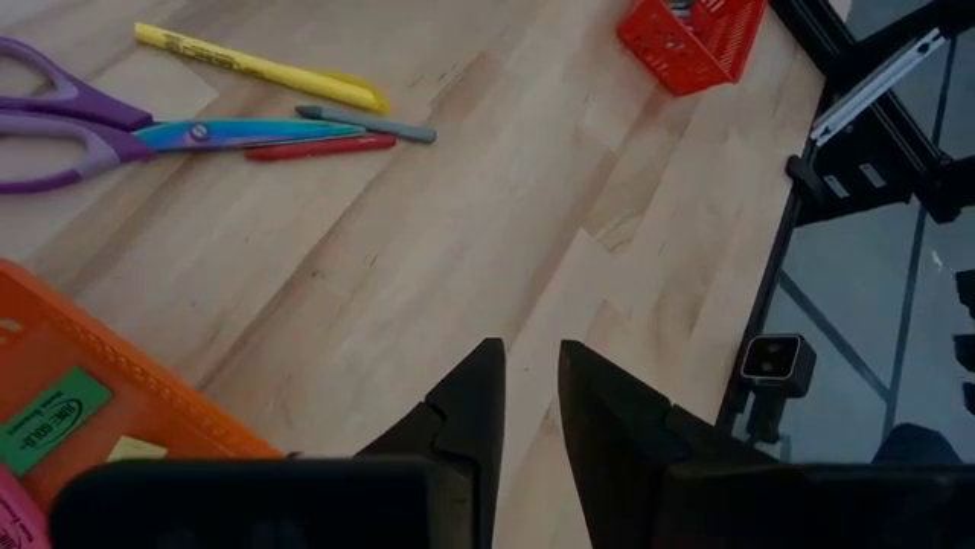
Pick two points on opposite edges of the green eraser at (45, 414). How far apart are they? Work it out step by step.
Actual size: about 2.1 cm
Endpoints: (33, 399), (66, 438)
Size in the image = sqrt((66 - 33)^2 + (438 - 399)^2) = 51 px
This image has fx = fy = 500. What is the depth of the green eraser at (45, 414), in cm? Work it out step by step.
Depth = focal length * actual size / size in the image = 500 * 2.1 / 51 = 20.6 cm
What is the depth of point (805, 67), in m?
0.601
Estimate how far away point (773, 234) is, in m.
0.503
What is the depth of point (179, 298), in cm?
24.8
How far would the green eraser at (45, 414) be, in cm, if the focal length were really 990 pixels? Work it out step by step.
Depth = focal length * actual size / size in the image = 990 * 2.1 / 51 = 40.8 cm
